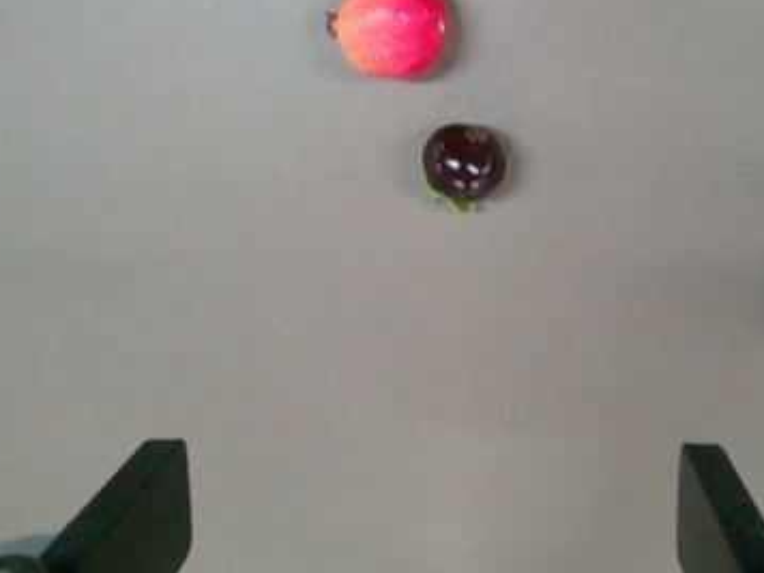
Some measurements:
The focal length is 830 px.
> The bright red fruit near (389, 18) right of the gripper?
No.
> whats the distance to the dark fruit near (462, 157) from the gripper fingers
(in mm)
434 mm.
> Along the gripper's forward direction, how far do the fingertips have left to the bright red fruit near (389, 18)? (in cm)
41.6 cm.
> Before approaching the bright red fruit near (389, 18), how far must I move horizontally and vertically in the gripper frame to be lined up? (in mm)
56 mm to the left and 131 mm up.
